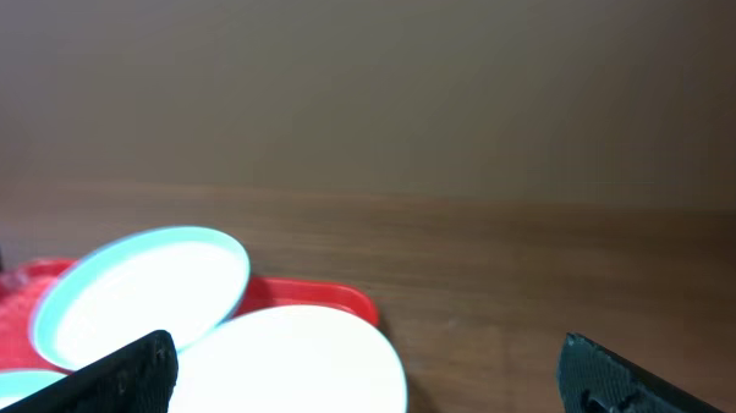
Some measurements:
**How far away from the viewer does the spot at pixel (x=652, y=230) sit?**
0.509 meters

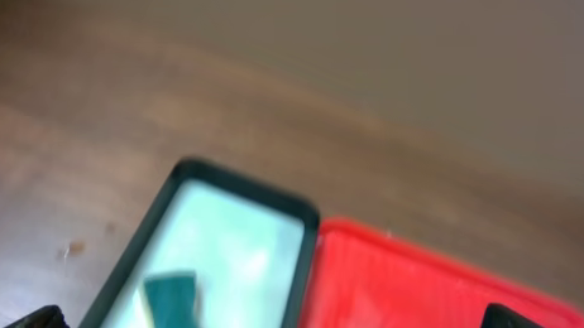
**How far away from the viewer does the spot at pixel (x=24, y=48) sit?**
0.598 meters

